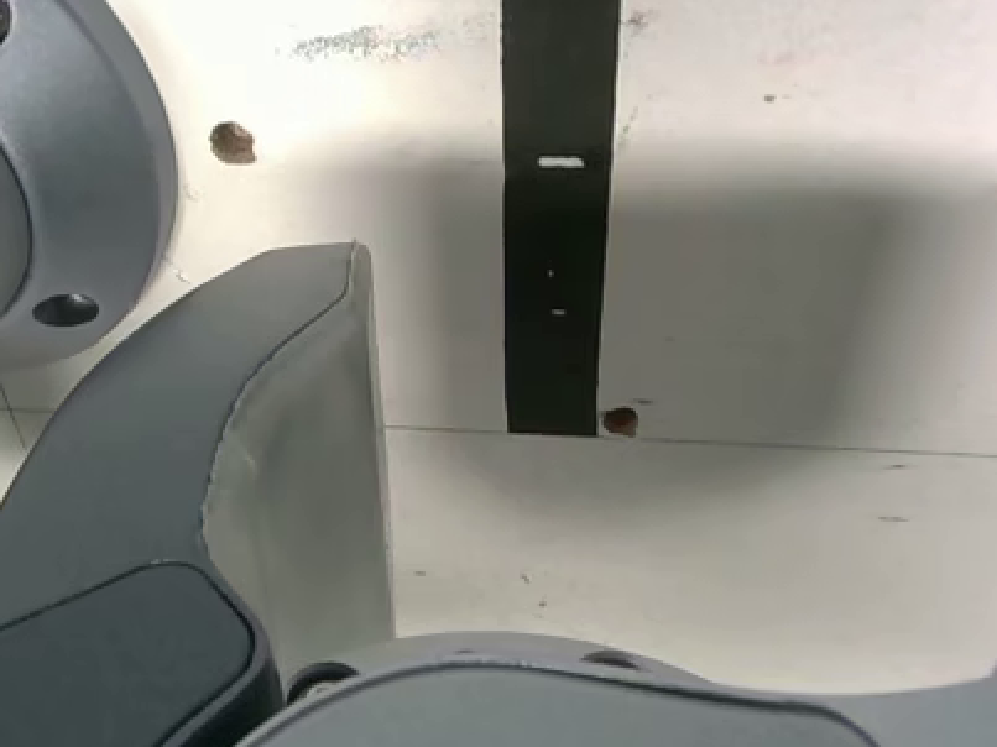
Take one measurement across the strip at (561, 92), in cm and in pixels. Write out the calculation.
Physical size ≈ 2.0 cm
Endpoints: (503, 92), (614, 92)
Size in pixels = 614 − 503 = 111 px
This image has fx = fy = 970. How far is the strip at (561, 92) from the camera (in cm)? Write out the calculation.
Depth = focal length × physical size ÷ size in pixels = 970 × 2.0 ÷ 111 = 17.5 cm
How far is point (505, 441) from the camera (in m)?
0.225
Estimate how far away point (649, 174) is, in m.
0.179
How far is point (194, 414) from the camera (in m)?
0.089
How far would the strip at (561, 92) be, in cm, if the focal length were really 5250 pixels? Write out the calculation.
Depth = focal length × physical size ÷ size in pixels = 5250 × 2.0 ÷ 111 = 94.6 cm
